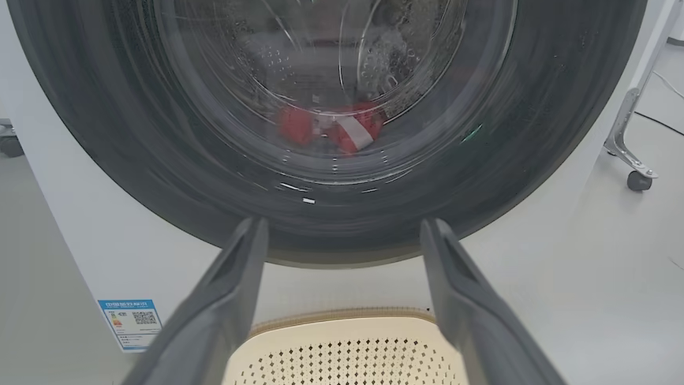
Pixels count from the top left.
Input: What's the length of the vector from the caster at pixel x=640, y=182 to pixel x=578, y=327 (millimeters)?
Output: 565
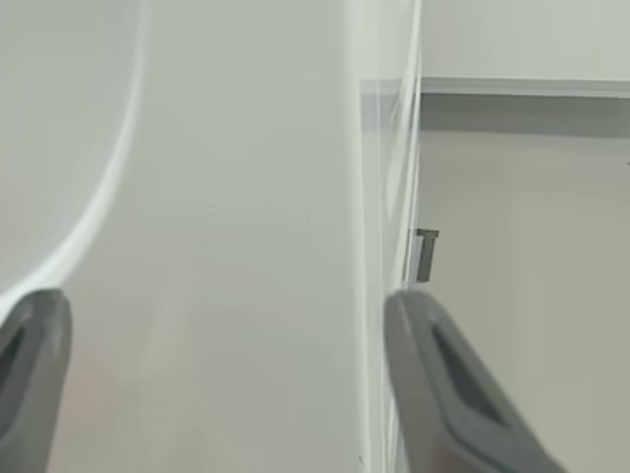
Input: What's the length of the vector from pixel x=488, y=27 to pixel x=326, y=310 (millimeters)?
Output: 590
